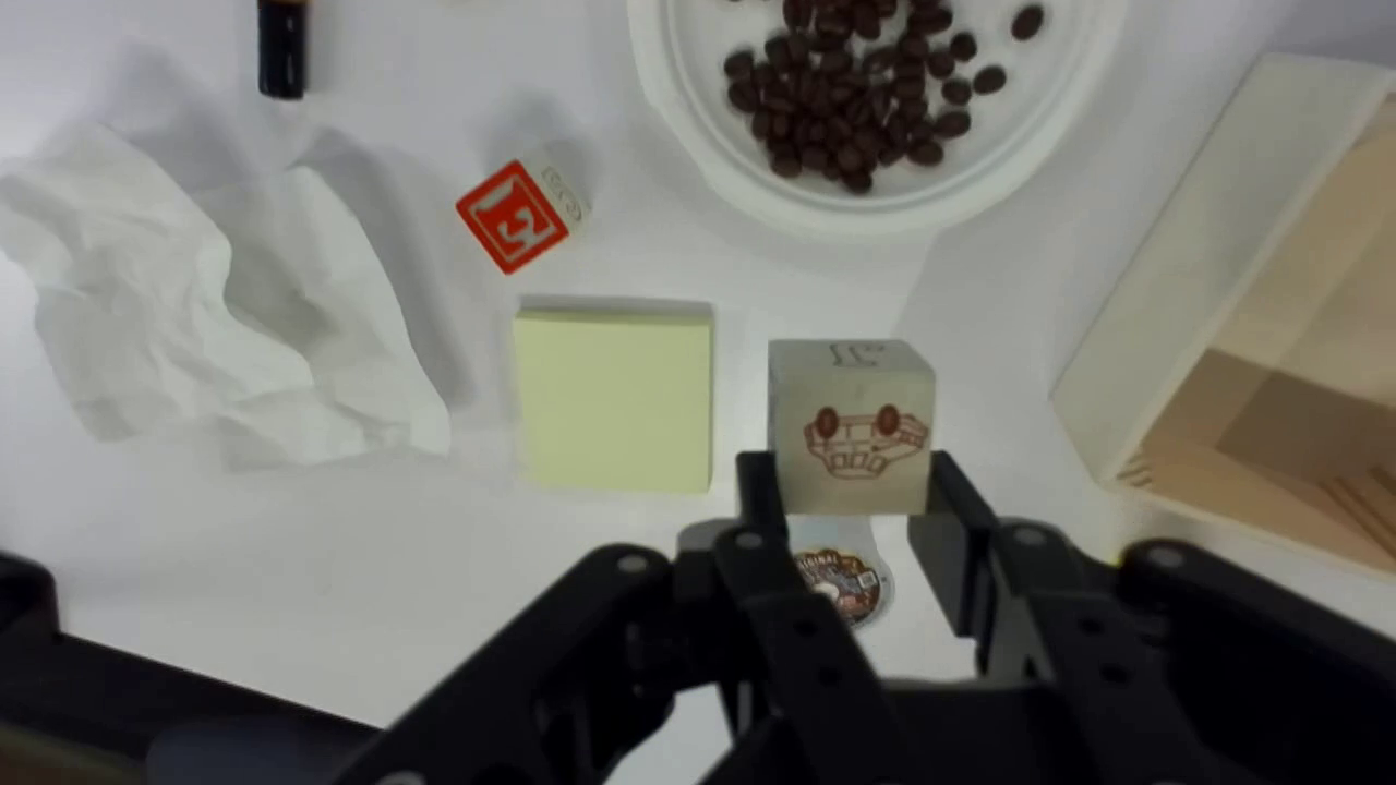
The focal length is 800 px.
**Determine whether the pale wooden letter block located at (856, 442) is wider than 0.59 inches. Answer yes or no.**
Yes

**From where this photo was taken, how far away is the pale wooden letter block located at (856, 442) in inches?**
Approximately 6.1 inches.

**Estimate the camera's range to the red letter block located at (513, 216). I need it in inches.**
Roughly 10.5 inches from the viewpoint.

